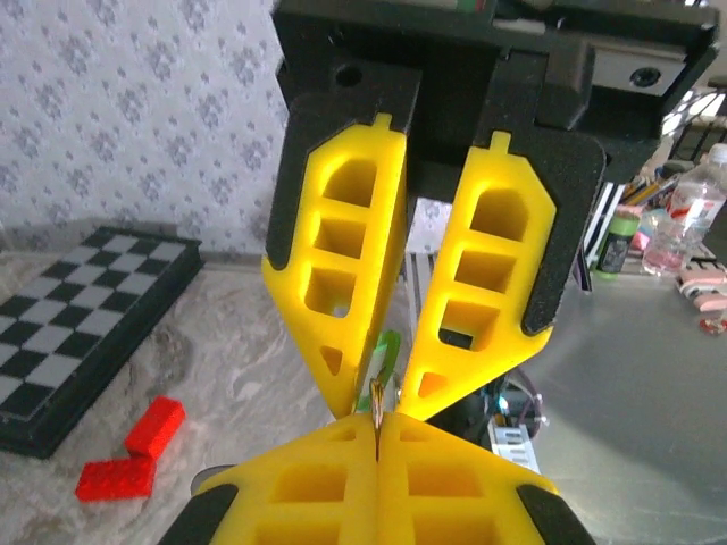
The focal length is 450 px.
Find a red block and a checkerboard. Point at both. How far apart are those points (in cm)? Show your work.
Red block: at (163, 419), depth: about 46.5 cm
Checkerboard: at (74, 324), depth: about 54.8 cm
Difference in the image plane: about 17.5 cm
Depth difference = 54.8 - 46.5 = 8.3 cm
Total distance = sqrt(difference in the image plane^2 + depth difference^2) = sqrt(17.5^2 + 8.3^2) = 19.4 cm
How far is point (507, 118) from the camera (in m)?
0.09
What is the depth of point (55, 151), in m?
0.69
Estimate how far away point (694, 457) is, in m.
0.50
